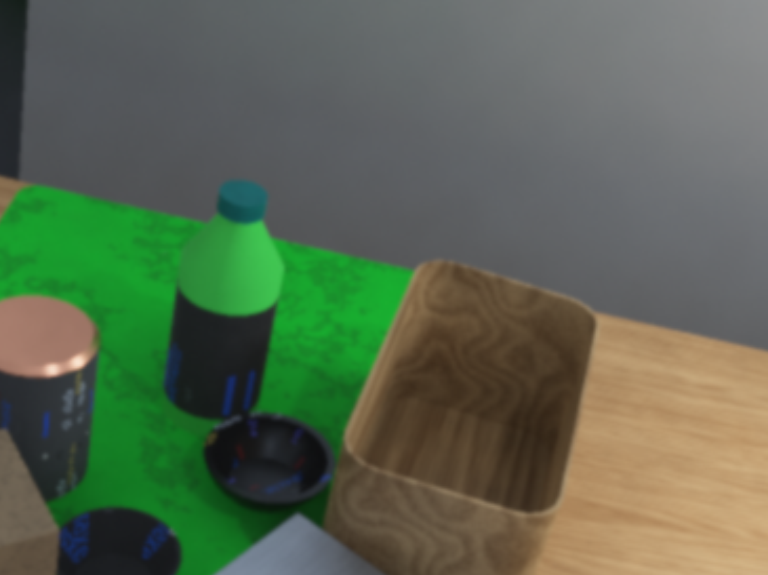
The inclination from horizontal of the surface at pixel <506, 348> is 90°.
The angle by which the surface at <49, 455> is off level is 90°.
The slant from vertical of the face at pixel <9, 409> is 0°.
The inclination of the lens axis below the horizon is 35°.
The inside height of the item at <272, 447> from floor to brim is 0.024 m.
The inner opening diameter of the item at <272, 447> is 0.075 m.
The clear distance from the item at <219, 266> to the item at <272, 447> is 0.010 m.
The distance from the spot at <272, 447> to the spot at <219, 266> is 0.136 m.
